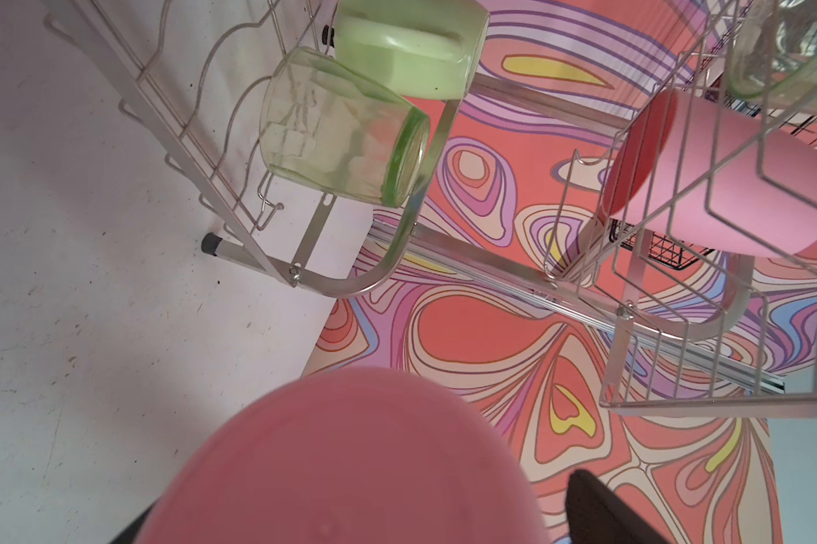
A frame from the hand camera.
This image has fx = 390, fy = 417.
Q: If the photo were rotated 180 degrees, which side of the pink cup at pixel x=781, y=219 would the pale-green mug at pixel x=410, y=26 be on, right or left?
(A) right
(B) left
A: (A)
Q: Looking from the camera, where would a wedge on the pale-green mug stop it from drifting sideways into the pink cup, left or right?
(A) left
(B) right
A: (B)
